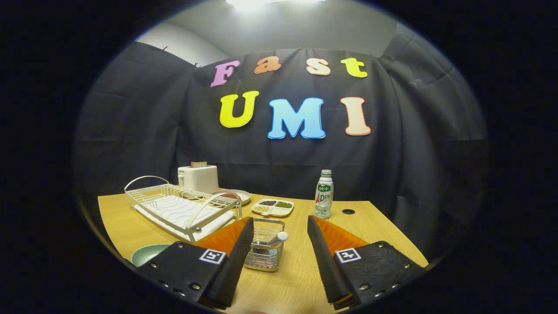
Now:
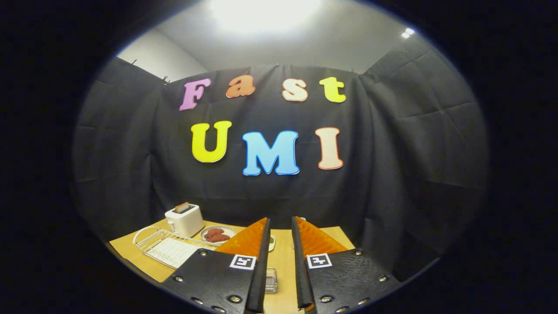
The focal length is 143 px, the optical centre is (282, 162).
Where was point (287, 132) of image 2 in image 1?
[313, 99]
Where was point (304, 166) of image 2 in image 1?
[330, 131]
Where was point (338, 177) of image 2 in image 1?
[367, 145]
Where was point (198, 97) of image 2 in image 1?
[228, 75]
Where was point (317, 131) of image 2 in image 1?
[342, 100]
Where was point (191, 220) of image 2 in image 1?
[203, 178]
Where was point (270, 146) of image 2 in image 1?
[296, 111]
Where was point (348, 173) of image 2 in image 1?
[377, 142]
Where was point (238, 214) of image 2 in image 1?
[260, 181]
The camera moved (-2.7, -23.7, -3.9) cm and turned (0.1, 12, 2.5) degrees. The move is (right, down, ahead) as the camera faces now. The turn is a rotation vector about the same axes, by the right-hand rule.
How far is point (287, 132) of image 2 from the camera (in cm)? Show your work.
In image 1: (313, 99)
Lens distortion: too large to triangulate
Depth by eye: about 84.8 cm
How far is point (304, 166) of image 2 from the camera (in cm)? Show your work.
In image 1: (330, 131)
Lens distortion: too large to triangulate
Depth by eye: about 85.1 cm
